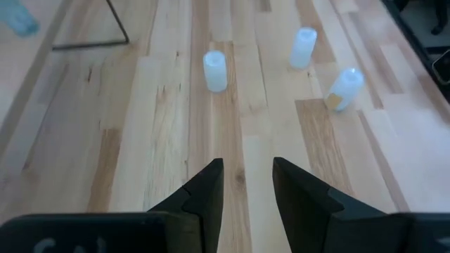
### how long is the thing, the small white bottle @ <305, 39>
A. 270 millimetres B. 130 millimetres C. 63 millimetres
C.

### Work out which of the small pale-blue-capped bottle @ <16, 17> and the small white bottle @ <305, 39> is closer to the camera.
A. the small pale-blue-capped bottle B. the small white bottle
A.

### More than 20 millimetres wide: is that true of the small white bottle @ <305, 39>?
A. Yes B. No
A.

